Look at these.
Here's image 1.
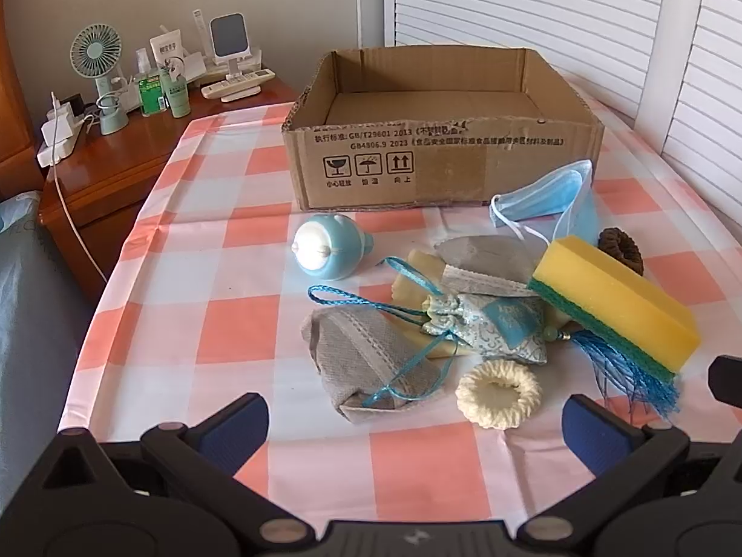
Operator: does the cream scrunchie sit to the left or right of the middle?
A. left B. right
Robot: B
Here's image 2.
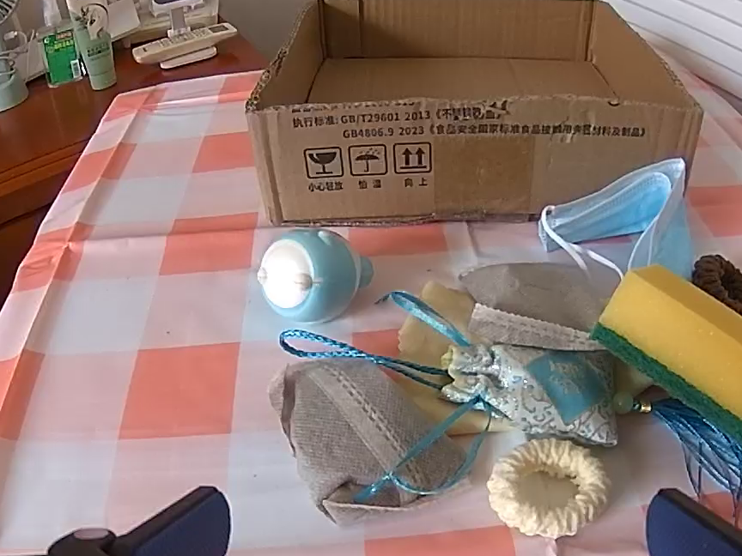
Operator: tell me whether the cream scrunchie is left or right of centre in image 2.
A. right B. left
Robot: A
